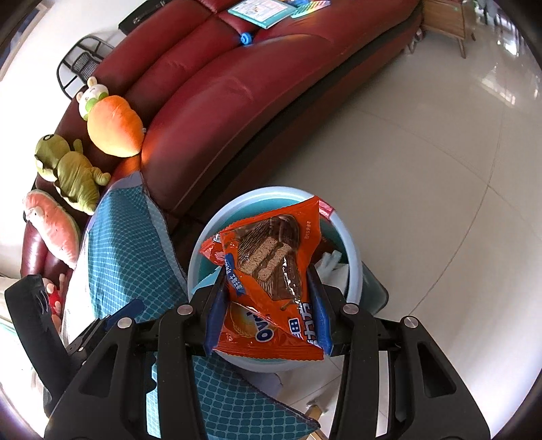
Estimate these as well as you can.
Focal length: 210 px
Operator: From this vantage point, how far off is pixel <224, 346>?
Robot: 9.4 centimetres
Operator: Find the real distance, not the image one, between pixel <190, 326> and pixel <288, 367>.
Robot: 16.9 centimetres
Operator: Please give distance of pixel <276, 234> from pixel <237, 297>.
Robot: 3.7 centimetres
Operator: How far would I have to move to get from pixel <210, 305> to pixel <224, 346> in a straight line?
Robot: 3.4 centimetres
Operator: Is pixel <288, 367> farther from the camera than pixel <210, 305>? Answer yes or no.
Robot: yes
Operator: Quick one: pixel <242, 135> nearer the lens than pixel <276, 234>? Answer yes or no.
Robot: no
Operator: At what distance from the camera does pixel <237, 297> appear?
Robot: 9.9 centimetres
